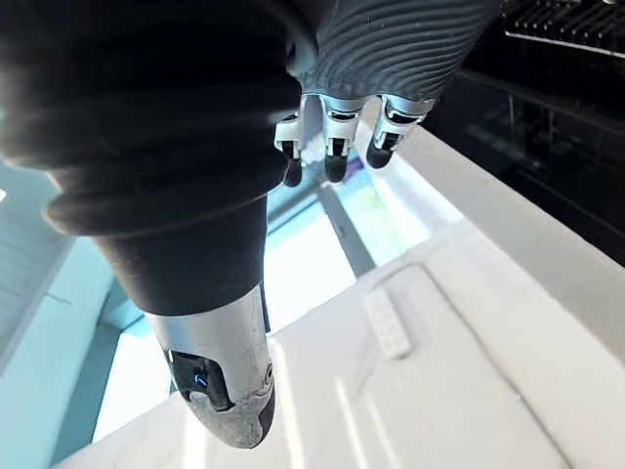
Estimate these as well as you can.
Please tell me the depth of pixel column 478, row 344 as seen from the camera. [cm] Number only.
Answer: 65.8
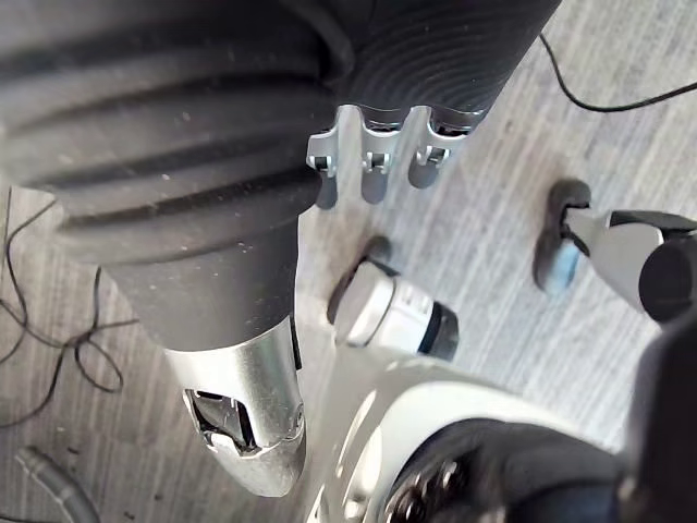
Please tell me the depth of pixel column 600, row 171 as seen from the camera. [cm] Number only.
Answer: 58.0
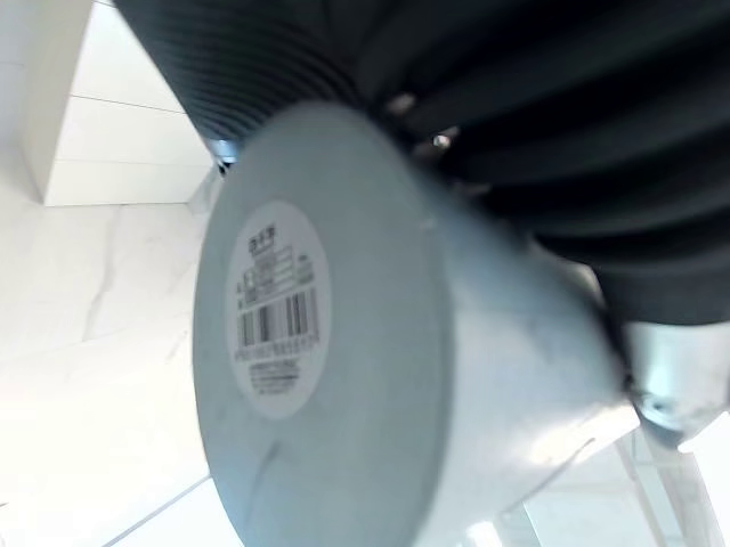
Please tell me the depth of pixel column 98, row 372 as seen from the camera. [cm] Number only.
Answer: 76.1
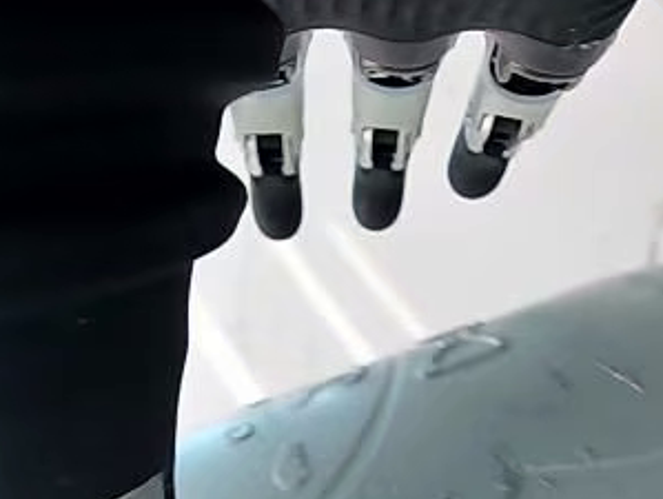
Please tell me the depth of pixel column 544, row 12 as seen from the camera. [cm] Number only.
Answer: 10.8
